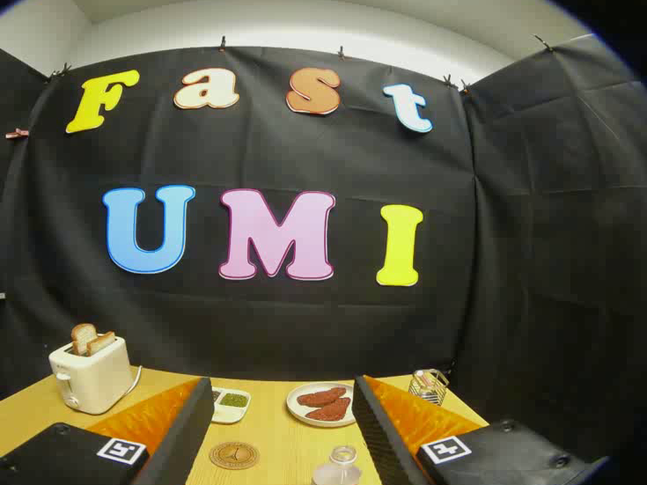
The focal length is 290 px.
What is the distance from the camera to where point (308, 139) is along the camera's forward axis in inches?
36.59

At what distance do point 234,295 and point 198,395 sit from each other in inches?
30.46

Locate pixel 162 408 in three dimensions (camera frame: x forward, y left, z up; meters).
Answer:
(0.088, 0.066, -0.080)

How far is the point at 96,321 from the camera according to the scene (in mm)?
726

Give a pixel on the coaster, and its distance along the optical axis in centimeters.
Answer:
(234,455), 36.1 centimeters

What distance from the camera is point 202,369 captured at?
2.619 feet

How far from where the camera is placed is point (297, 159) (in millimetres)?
916

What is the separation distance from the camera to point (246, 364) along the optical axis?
32.71 inches

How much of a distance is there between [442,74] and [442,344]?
1414 mm

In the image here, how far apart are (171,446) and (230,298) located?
2.691 feet

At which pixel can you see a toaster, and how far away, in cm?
[91, 372], 40.2 cm

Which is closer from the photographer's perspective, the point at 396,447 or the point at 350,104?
the point at 396,447

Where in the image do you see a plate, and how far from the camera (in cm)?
[322,404], 56.4 cm

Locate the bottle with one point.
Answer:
(333, 482)

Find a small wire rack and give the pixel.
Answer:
(428,385)

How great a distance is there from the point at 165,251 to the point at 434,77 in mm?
1425

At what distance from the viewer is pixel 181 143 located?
838 mm

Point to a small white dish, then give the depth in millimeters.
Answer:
[230,404], 536 millimeters

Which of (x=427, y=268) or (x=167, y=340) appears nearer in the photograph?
(x=167, y=340)

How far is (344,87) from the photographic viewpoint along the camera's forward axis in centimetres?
97.9

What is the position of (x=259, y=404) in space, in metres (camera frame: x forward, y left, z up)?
(0.569, 0.142, -0.438)

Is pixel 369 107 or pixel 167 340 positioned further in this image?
pixel 369 107

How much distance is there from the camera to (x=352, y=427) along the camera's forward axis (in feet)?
1.591
